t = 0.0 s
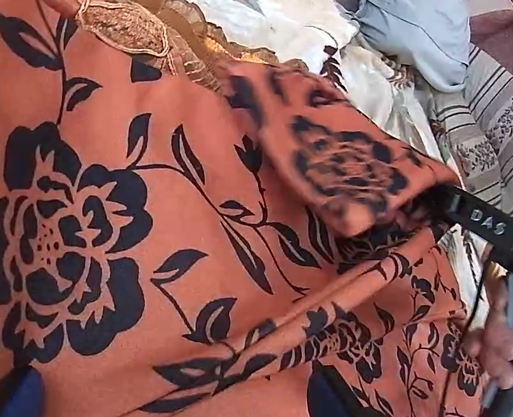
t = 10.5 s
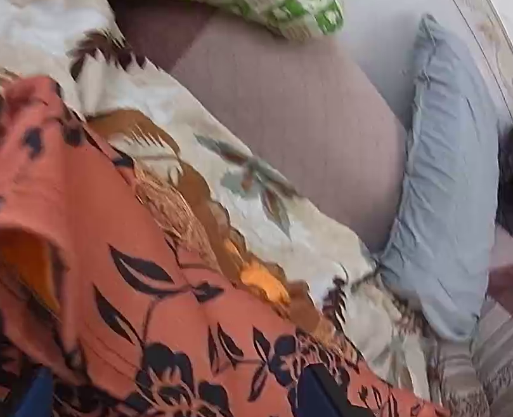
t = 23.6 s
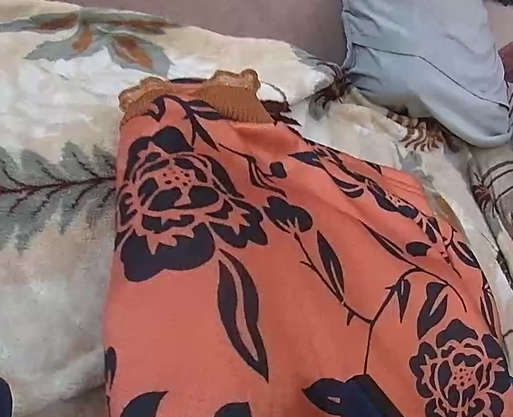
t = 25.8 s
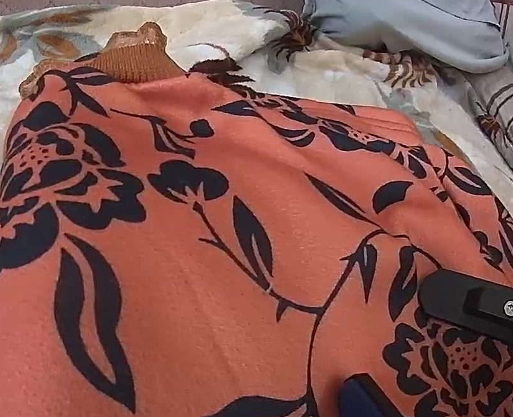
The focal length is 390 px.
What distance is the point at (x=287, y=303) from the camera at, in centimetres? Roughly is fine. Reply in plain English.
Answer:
11 cm or so.
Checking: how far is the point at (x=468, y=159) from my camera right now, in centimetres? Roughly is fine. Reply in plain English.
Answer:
35 cm.
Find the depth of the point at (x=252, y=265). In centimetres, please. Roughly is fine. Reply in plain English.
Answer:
About 11 cm from the camera.
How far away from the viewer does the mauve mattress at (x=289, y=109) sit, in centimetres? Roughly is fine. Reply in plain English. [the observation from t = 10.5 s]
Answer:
It's roughly 54 cm from the lens.
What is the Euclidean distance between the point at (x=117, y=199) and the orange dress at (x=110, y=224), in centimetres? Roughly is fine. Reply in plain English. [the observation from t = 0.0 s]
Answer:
Just about 1 cm.
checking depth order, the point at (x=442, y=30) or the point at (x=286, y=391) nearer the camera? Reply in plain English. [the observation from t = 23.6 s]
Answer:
That would be the point at (x=286, y=391).
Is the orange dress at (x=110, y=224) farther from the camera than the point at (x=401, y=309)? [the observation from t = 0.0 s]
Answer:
Nope
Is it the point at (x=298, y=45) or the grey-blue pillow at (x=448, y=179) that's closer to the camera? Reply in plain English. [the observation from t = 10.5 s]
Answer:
That would be the point at (x=298, y=45).
